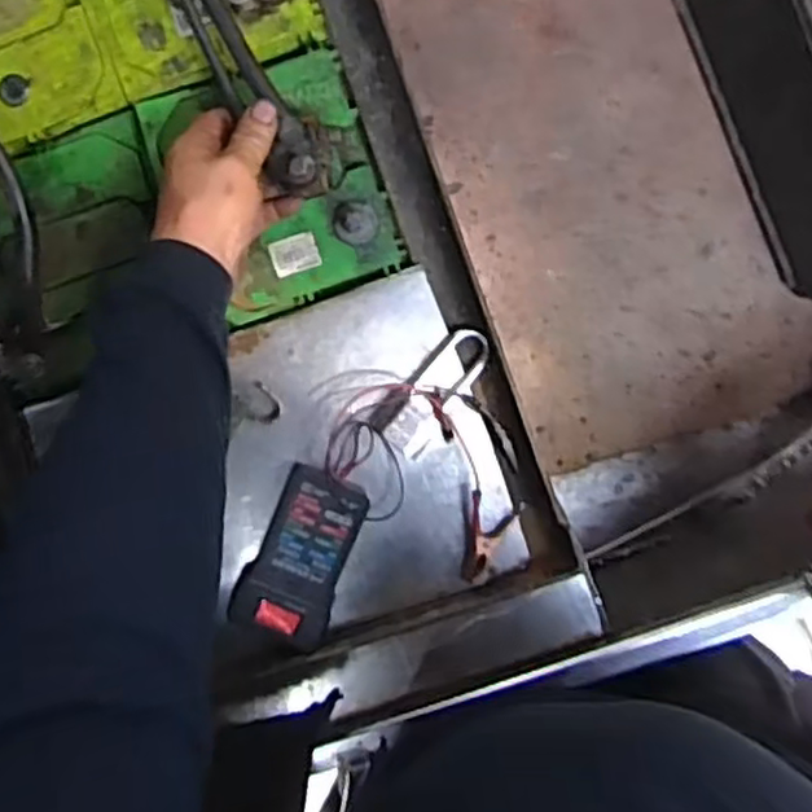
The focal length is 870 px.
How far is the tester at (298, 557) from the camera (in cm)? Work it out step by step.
Endpoints: (336, 477), (270, 636)
Actual size ~ 12.4 cm
Size in the image = sqrt((336 - 270)**2 + (636 - 477)**2) = 172 px
Depth = focal length * actual size / size in the image = 870 * 12.4 / 172 = 62.7 cm
